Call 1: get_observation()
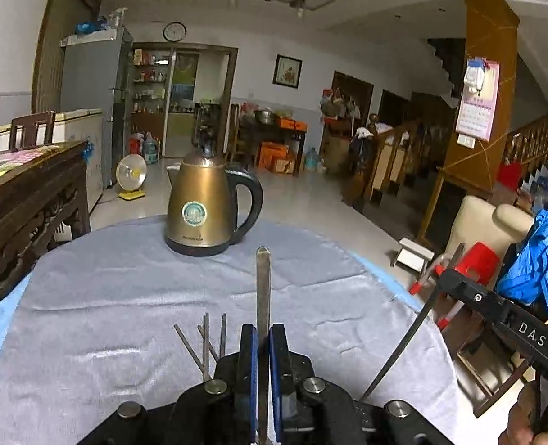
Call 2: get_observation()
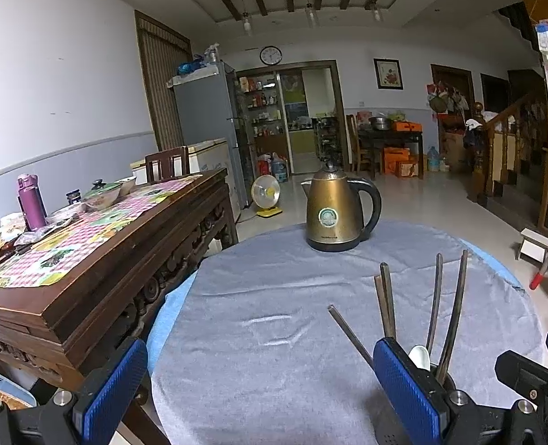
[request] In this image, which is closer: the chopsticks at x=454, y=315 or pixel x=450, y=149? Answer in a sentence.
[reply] The nearer one is the chopsticks at x=454, y=315.
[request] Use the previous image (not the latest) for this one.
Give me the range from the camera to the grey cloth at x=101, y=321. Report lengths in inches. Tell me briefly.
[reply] 14 in.
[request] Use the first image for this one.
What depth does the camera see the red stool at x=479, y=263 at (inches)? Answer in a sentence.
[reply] The camera is 56 in from the red stool at x=479, y=263.
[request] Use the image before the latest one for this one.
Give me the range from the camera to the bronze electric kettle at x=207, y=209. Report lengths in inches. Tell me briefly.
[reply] 22 in, roughly.
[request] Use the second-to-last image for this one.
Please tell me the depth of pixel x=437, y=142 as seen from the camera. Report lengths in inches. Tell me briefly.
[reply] About 128 in.
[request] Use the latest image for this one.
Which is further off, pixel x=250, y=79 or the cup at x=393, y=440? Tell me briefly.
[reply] Pixel x=250, y=79.
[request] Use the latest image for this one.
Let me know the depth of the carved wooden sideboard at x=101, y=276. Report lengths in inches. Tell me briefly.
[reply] About 16 in.
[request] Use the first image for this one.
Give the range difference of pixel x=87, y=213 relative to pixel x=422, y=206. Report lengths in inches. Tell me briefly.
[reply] Around -76 in, I think.
